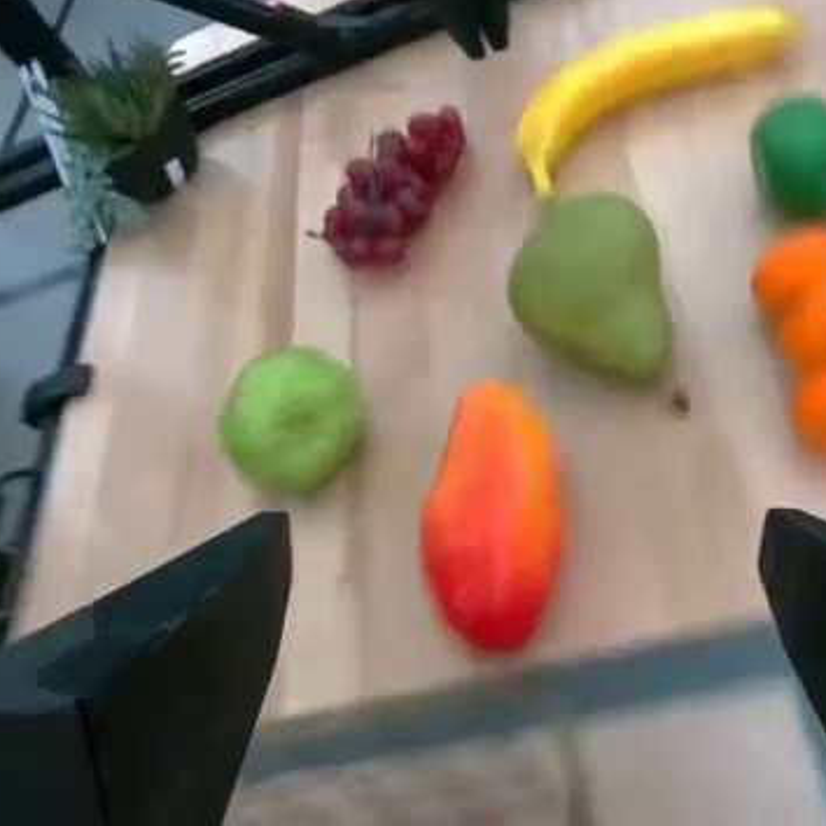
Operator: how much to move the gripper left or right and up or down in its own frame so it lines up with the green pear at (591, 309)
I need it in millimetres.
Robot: Move 54 mm right and 23 mm down.
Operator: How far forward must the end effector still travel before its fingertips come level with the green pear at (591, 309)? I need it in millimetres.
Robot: Something like 249 mm.
